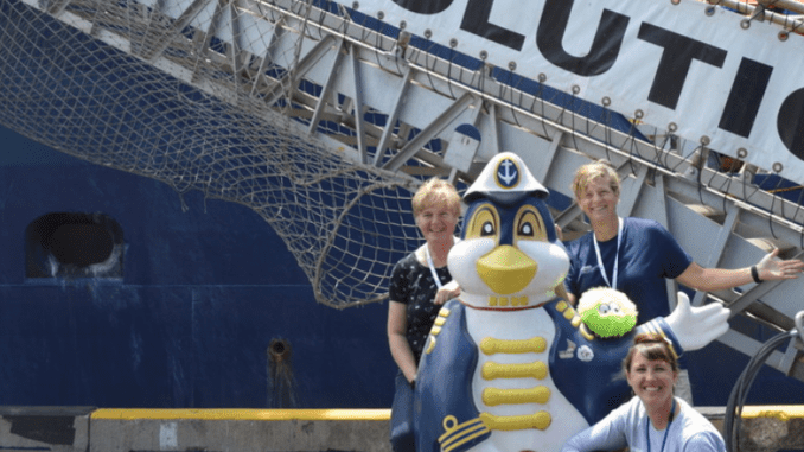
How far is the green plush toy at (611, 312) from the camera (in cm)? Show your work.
Edges: (577, 312), (637, 312)
True span ≈ 21.5 cm
Span in the image = 637 − 577 = 60 px
Focal length ≈ 1000 px
Depth = focal length × true span ÷ span in the image = 1000 × 21.5 ÷ 60 = 358.3 cm
